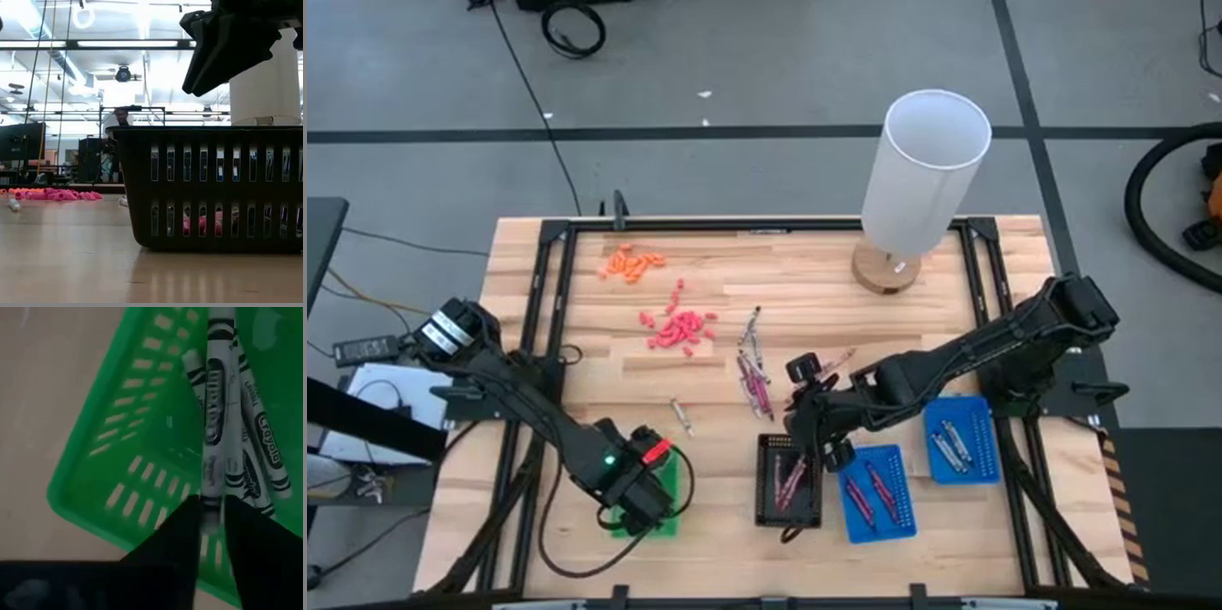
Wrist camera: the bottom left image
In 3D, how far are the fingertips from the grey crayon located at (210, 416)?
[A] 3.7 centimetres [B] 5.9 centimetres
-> [A] 3.7 centimetres
